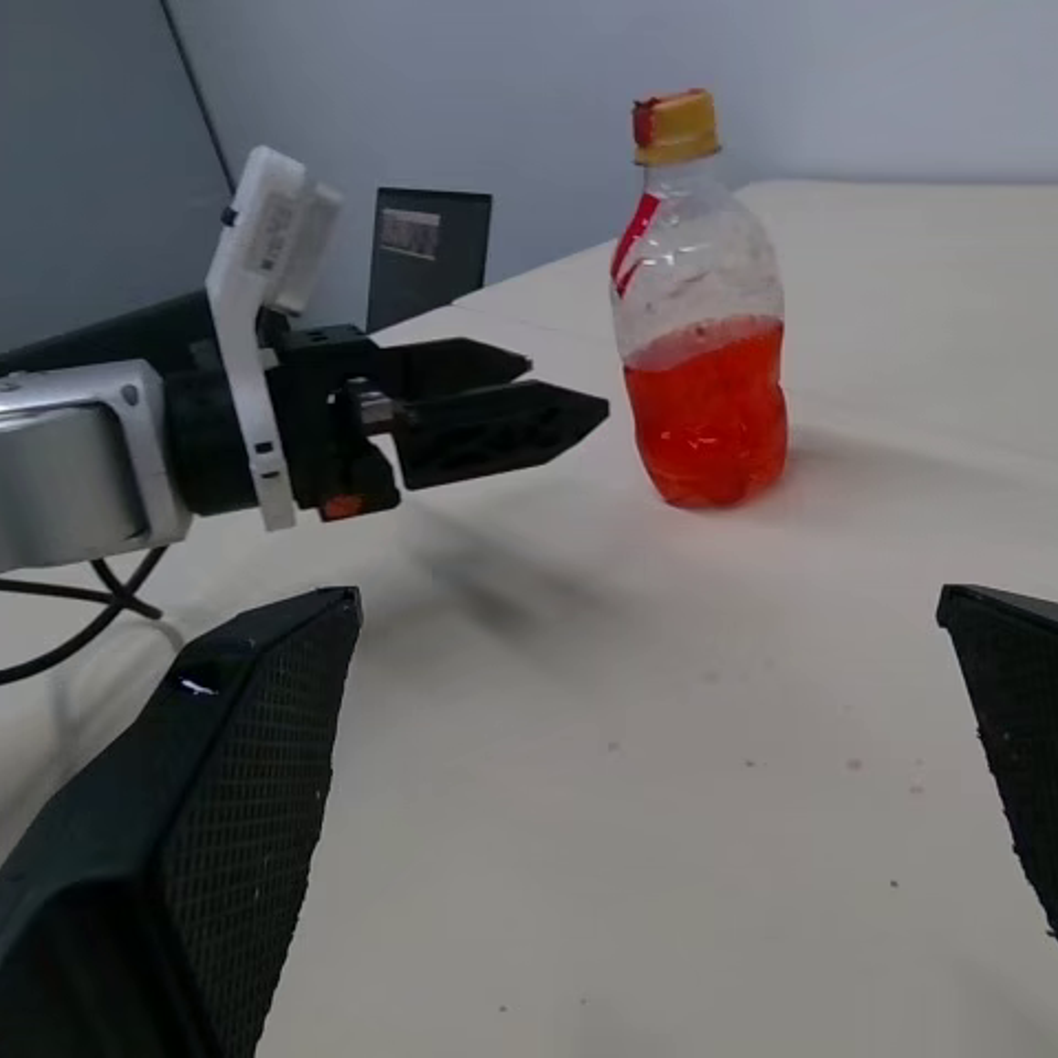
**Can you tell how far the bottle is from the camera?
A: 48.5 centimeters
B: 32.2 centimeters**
B: 32.2 centimeters

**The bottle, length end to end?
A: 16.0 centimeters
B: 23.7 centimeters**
A: 16.0 centimeters

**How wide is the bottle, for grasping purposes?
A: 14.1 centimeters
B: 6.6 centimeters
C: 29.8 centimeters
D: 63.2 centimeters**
B: 6.6 centimeters

